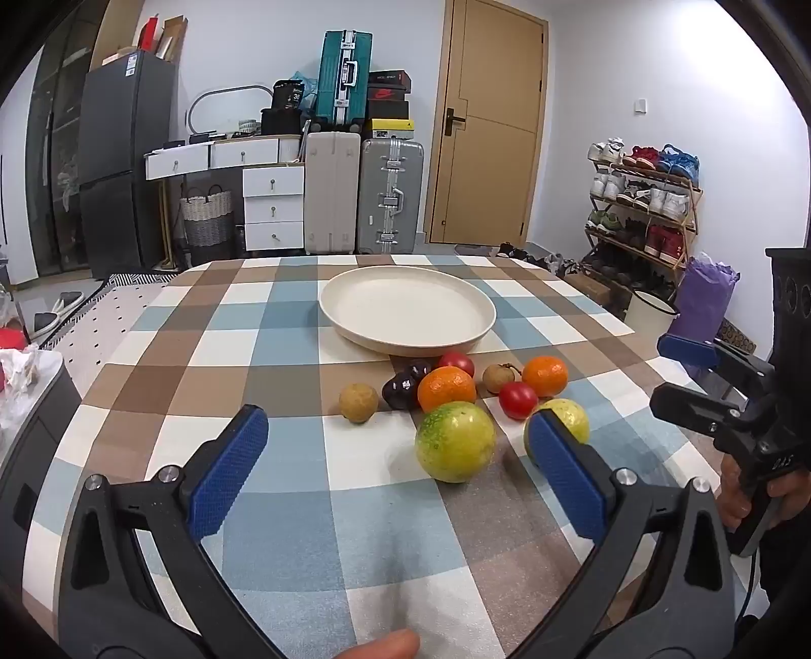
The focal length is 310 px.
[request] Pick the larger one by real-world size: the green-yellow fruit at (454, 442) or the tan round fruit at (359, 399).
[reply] the green-yellow fruit
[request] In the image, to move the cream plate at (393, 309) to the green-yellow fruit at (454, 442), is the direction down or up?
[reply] down
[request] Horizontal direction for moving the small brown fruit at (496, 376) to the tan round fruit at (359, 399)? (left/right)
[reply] left
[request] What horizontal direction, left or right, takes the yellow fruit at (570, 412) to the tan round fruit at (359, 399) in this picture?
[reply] left
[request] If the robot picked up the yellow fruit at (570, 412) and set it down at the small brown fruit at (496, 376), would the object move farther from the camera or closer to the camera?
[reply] farther
